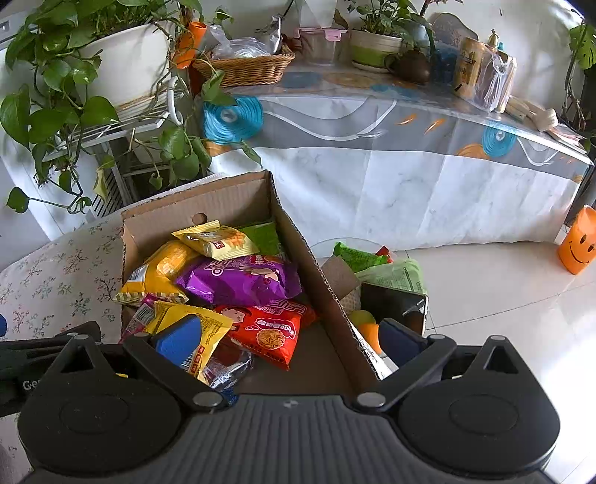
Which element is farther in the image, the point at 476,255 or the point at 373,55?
the point at 476,255

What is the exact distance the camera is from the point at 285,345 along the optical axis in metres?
0.20

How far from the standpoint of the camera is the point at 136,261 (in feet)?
0.97

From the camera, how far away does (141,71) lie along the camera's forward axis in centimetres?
30.4

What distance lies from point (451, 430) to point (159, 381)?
70mm

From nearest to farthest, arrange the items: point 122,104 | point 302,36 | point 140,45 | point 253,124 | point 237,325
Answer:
point 237,325
point 140,45
point 122,104
point 253,124
point 302,36

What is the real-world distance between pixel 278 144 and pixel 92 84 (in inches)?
12.94

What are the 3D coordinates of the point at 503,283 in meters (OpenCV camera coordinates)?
(0.649, 0.087, 0.654)

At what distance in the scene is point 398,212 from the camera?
608 millimetres

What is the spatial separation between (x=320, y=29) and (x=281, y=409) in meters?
0.68

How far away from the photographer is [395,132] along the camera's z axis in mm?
453

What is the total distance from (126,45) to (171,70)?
0.11 meters

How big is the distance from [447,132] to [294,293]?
475 millimetres

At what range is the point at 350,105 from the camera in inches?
16.27

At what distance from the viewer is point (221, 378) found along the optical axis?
0.21 m

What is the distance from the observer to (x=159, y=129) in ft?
1.10

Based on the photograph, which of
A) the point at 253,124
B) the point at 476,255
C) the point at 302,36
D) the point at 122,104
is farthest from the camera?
the point at 476,255

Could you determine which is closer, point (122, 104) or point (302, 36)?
point (122, 104)

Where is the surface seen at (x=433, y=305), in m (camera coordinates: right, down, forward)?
(0.361, 0.127, 0.621)

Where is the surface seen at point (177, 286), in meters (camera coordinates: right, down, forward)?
(-0.098, 0.028, 0.229)

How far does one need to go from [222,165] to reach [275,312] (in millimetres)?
333

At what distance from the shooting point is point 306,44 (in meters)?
0.52

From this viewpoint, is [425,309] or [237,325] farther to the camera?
[425,309]
